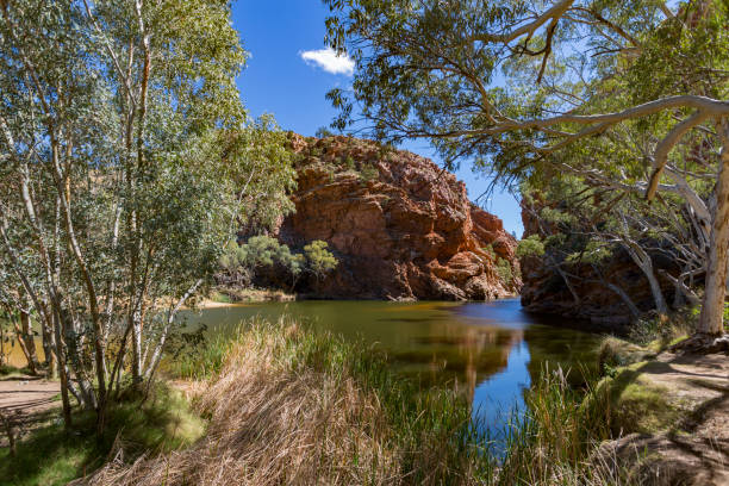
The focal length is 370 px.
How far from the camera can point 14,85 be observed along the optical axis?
339 cm

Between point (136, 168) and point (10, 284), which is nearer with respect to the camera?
point (136, 168)

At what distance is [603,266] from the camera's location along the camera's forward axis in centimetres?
1959

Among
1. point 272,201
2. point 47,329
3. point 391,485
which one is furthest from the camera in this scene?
point 272,201

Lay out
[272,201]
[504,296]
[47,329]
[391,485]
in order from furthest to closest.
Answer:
[504,296]
[272,201]
[47,329]
[391,485]

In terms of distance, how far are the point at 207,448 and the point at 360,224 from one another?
36.2 m

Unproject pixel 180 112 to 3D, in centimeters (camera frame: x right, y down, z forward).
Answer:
(-234, -166, 466)

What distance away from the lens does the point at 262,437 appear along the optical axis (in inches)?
135

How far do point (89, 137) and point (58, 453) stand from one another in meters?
2.96

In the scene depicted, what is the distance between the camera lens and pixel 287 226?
133 feet

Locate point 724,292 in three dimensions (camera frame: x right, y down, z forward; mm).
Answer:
(5371, 737, 5449)

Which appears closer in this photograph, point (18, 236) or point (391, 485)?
point (391, 485)

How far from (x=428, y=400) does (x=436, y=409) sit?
53 cm

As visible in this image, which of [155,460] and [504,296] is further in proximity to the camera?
[504,296]

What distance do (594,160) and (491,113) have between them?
3349mm

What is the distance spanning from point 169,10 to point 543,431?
20.2 feet

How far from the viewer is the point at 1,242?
3.58 metres

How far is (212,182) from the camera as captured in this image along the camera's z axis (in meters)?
3.74

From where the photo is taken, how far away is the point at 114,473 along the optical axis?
120 inches

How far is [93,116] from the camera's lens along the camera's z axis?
3.47 metres

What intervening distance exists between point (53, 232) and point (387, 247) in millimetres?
35468

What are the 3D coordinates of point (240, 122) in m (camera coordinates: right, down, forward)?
(-1.99, -1.94, 5.85)

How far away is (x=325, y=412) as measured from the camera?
3455 mm
